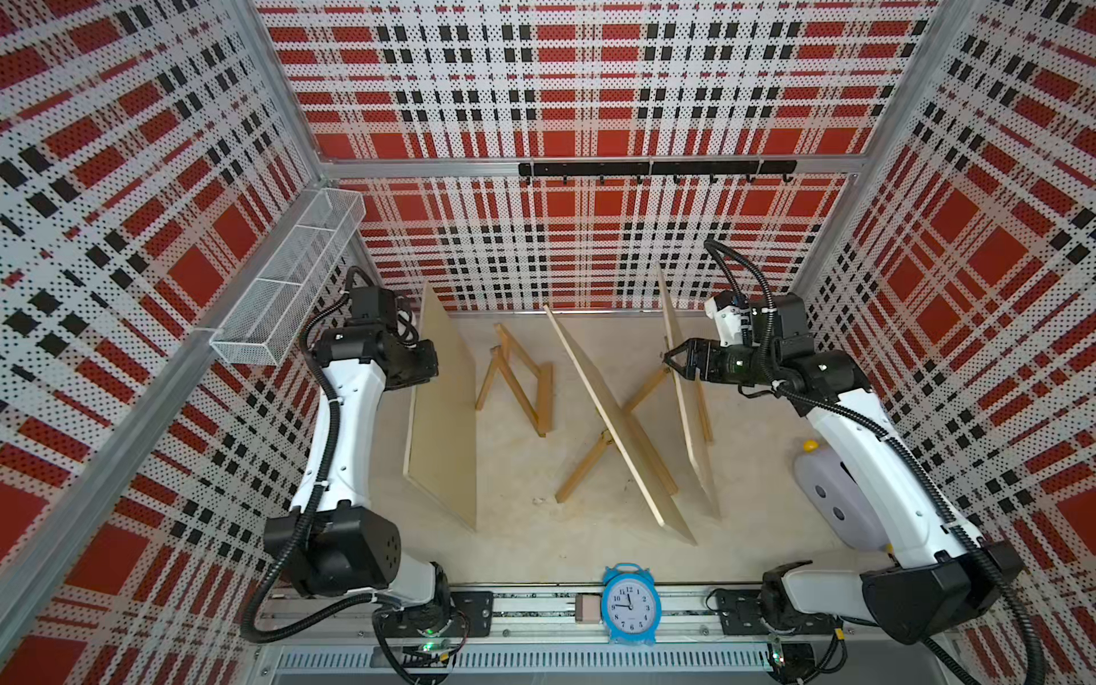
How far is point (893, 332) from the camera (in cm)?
86.5
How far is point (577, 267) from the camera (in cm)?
117.1
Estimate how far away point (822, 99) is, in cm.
82.7
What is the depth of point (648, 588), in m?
0.750
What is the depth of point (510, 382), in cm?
86.8
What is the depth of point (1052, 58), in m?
0.579
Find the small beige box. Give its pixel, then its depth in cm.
(587, 606), 74.8 cm
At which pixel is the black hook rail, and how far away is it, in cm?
(754, 169), 90.9 cm
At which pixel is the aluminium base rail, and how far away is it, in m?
(498, 629), 0.738 m
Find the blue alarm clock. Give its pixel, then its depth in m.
(632, 594), 0.750 m
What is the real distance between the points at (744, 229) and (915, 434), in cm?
58.9
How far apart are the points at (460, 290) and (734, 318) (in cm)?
82.1
